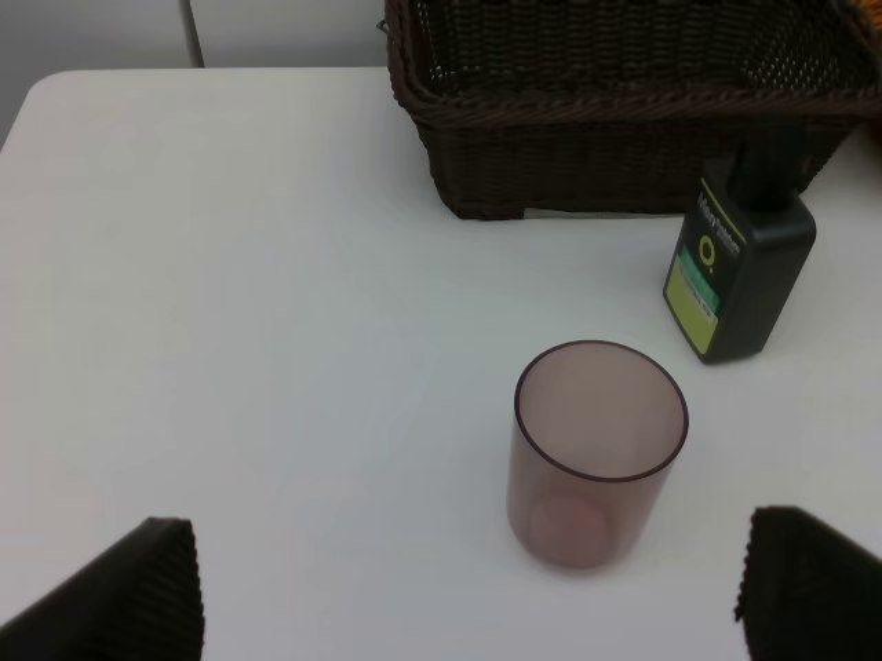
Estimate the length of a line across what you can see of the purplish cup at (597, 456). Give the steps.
Actual size ≈ 10.2 cm
Edge pixels: (589, 570), (606, 342)
Size in the image = √((606 − 589)² + (570 − 342)²) = 229 px
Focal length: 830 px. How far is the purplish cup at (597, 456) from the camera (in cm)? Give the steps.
Distance from the camera = focal length × actual size ÷ size in the image = 830 × 10.2 ÷ 229 = 37.0 cm
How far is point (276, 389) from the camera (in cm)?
44.4
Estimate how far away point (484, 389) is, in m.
0.45
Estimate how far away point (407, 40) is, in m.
0.50
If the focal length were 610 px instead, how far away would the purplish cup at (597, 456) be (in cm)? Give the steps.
Distance from the camera = focal length × actual size ÷ size in the image = 610 × 10.2 ÷ 229 = 27.2 cm
